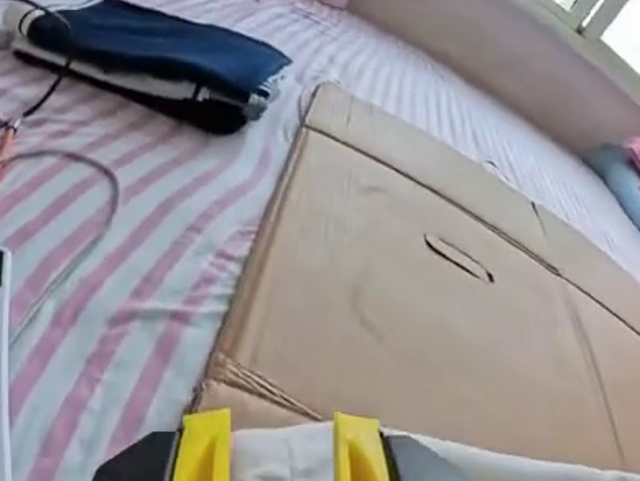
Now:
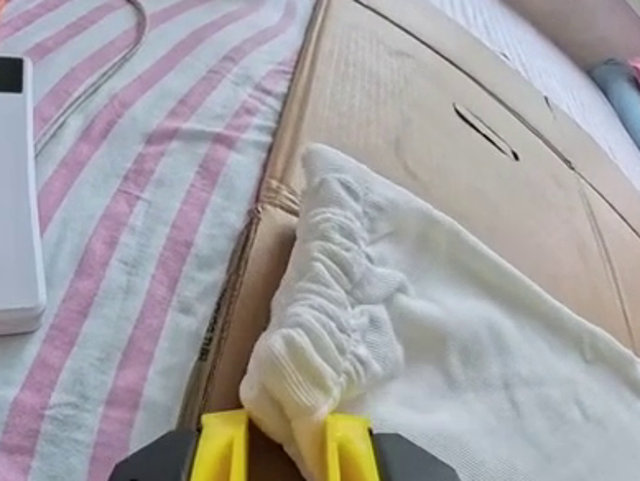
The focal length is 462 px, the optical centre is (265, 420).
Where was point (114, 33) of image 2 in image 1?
[90, 211]
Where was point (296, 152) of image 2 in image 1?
[247, 321]
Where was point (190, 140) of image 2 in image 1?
[149, 319]
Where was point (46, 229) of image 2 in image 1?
[17, 416]
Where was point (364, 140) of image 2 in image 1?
[318, 297]
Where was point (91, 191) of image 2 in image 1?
[58, 377]
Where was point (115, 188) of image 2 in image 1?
[79, 372]
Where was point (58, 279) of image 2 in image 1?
[25, 460]
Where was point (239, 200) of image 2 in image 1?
[188, 375]
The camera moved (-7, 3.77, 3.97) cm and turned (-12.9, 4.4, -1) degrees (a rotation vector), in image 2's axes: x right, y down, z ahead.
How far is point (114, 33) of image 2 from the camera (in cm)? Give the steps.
In image 1: (90, 211)
Lens distortion: too large to triangulate
Depth by eye ≈ 31.2 cm
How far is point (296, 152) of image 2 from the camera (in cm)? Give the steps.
In image 1: (247, 321)
Lens distortion: too large to triangulate
Depth by eye ≈ 32.8 cm
